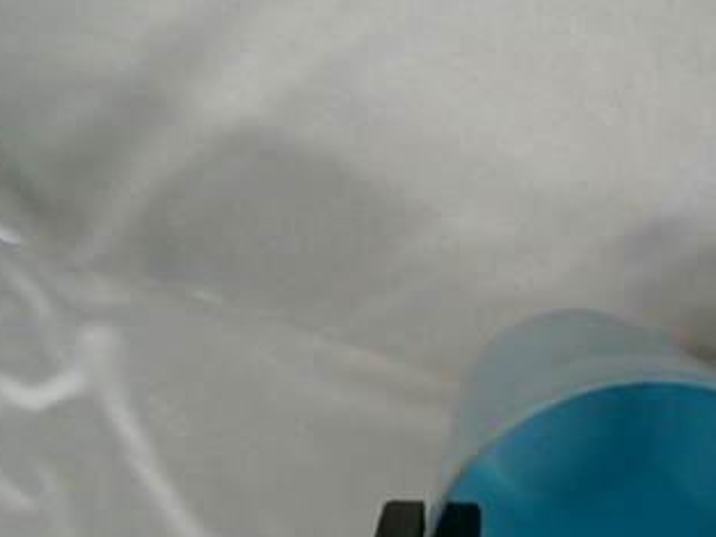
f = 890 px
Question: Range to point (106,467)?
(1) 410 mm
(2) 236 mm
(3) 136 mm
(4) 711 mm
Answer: (1)

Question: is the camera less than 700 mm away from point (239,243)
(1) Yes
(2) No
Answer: (1)

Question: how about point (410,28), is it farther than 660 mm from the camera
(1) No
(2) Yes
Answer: (1)

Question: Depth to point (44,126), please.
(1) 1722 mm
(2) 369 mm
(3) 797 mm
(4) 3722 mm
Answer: (2)

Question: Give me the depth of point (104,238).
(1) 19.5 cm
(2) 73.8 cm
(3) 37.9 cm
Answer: (3)

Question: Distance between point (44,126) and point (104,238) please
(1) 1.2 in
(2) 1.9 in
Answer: (2)

